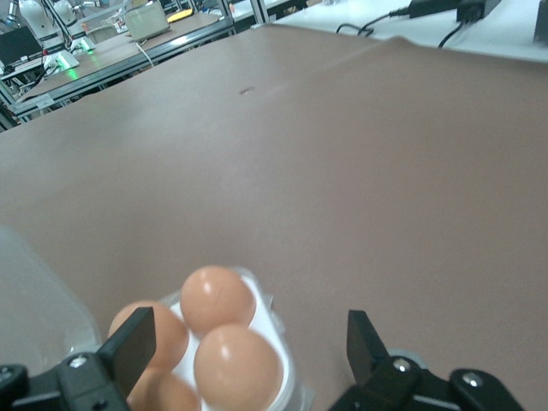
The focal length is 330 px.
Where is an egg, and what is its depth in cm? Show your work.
Position in the image: (238, 372)
Edges: (193, 367), (282, 367)
Size in pixels = 282 - 193 = 89 px
Actual size ≈ 4.2 cm
Depth = focal length * actual size / size in pixels = 330 * 4.2 / 89 = 15.6 cm
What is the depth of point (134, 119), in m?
0.723
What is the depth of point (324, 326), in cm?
21.1
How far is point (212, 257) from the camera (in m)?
0.294
